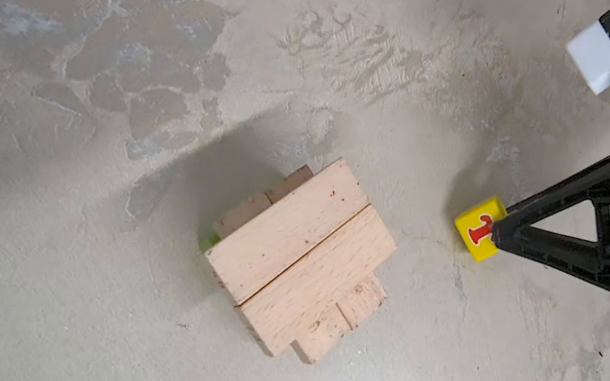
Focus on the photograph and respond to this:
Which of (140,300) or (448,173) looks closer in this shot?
(140,300)

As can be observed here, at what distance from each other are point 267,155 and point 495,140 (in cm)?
16.5

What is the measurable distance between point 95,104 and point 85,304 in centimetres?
8.8

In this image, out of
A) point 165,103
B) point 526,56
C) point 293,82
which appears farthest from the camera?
point 526,56

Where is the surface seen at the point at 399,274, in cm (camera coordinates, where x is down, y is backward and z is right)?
(4.8, -30.5, 5.8)

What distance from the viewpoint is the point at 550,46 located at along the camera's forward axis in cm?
38.4

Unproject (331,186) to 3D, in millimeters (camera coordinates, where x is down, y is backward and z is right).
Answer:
(-2, -237, 13)

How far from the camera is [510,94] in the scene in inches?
14.17

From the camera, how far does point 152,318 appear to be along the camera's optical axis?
258 mm

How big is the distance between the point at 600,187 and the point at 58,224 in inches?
10.38

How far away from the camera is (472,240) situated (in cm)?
31.2

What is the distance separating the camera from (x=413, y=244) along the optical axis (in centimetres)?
31.2

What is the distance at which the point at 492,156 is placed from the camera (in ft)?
1.13

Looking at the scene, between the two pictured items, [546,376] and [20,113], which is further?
[546,376]

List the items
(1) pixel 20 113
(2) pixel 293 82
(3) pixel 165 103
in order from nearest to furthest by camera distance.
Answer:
(1) pixel 20 113 → (3) pixel 165 103 → (2) pixel 293 82

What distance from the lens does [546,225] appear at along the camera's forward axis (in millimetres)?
352

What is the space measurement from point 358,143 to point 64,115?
149 millimetres

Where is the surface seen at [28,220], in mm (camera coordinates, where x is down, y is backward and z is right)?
(13, -251, -117)

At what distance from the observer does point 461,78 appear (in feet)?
1.14

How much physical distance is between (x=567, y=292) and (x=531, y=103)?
0.14 metres

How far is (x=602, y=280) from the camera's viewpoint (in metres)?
0.25

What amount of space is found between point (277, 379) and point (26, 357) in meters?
0.11

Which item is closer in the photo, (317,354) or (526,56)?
(317,354)
